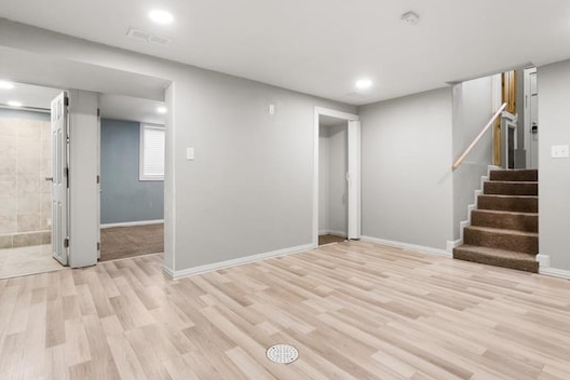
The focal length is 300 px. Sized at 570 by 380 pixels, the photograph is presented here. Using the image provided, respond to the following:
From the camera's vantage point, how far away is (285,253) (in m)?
4.21

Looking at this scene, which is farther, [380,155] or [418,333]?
[380,155]

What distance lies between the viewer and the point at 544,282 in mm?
3200

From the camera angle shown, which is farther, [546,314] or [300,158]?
[300,158]

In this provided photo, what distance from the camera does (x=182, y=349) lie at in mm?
1865

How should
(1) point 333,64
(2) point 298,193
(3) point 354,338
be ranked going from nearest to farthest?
1. (3) point 354,338
2. (1) point 333,64
3. (2) point 298,193

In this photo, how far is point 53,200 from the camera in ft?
13.1

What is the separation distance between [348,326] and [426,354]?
515 millimetres

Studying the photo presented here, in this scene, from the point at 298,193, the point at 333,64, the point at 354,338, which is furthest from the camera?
the point at 298,193

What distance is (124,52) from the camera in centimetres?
279

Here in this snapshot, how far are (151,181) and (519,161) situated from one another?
8.17 m

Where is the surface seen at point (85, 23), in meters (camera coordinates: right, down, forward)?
(-1.62, -1.35, 2.30)

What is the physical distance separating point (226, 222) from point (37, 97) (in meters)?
3.55

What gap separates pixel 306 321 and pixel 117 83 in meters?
3.03

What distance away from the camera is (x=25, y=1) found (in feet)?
6.59

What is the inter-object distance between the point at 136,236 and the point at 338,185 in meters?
3.94

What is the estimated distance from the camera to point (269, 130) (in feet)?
13.3

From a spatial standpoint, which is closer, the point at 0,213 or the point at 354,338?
the point at 354,338

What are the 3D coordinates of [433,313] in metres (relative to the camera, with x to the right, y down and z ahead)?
(1.16, 0.97, 2.44)

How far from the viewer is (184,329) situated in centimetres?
210

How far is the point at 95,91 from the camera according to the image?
346 cm

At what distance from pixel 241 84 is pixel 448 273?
3303 millimetres

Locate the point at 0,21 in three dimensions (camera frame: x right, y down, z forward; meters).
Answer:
(-2.24, -1.33, 2.21)
